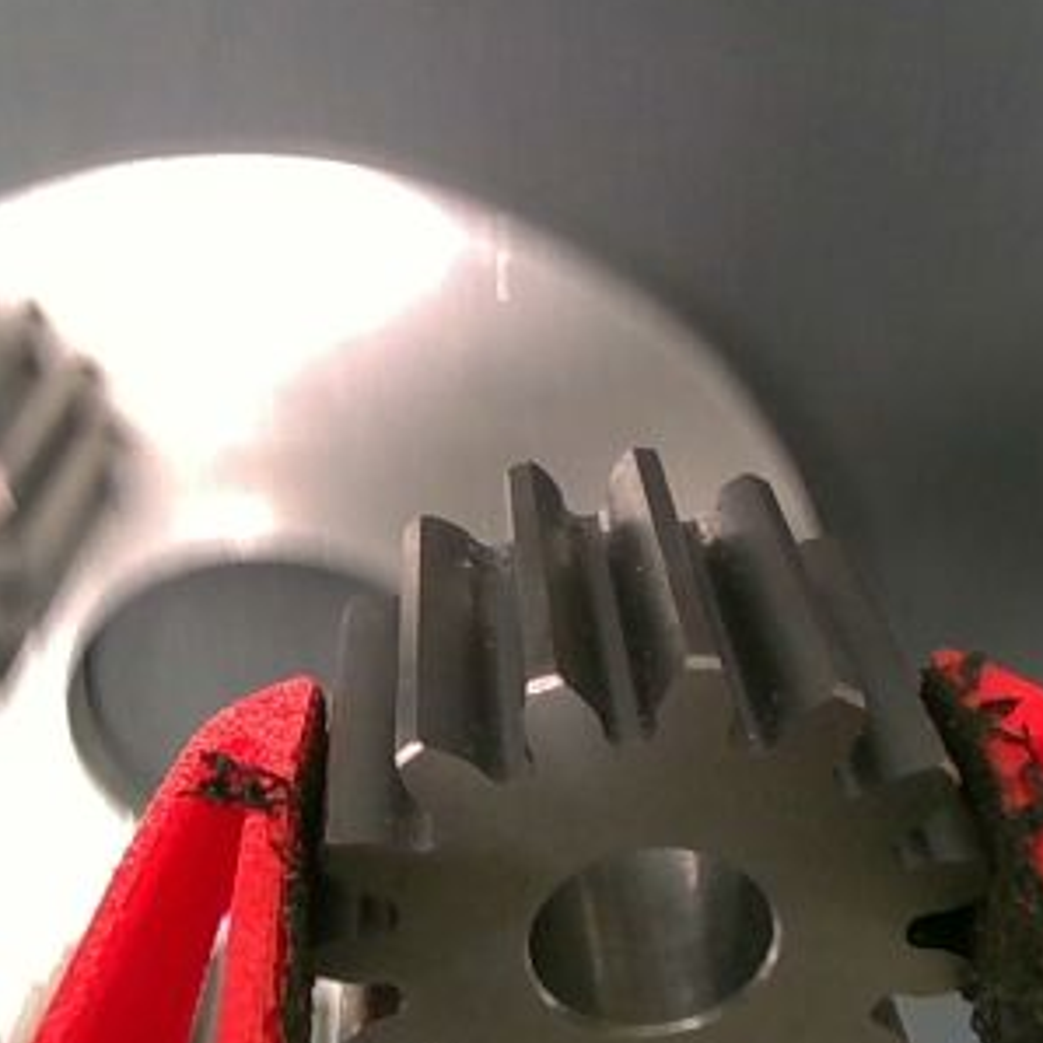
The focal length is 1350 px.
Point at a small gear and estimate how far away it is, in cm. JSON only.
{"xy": [649, 827], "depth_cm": 7.9}
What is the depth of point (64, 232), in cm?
14.1
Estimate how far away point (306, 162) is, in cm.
14.2
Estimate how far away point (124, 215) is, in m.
0.14
